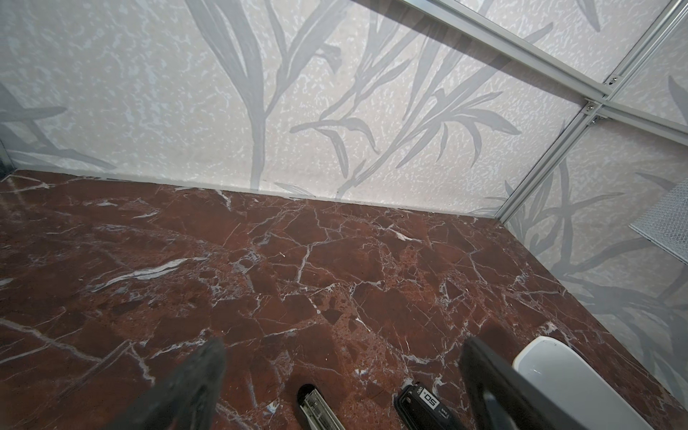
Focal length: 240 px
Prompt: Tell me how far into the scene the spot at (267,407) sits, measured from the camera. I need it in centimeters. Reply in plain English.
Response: The camera is separated from the spot at (267,407) by 25.8 centimeters.

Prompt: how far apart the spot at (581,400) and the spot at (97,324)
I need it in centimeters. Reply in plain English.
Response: The real-world distance between the spot at (581,400) and the spot at (97,324) is approximately 64.0 centimeters.

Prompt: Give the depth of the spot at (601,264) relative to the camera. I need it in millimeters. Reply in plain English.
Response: Measured from the camera, the spot at (601,264) is 616 millimeters away.

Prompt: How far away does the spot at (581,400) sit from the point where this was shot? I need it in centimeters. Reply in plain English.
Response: The estimated depth of the spot at (581,400) from the camera is 35.2 centimeters.

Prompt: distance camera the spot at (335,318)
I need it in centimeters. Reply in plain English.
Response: From the lens, the spot at (335,318) is about 35.8 centimeters away.

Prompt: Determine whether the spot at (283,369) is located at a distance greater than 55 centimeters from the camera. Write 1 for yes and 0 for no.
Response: 0

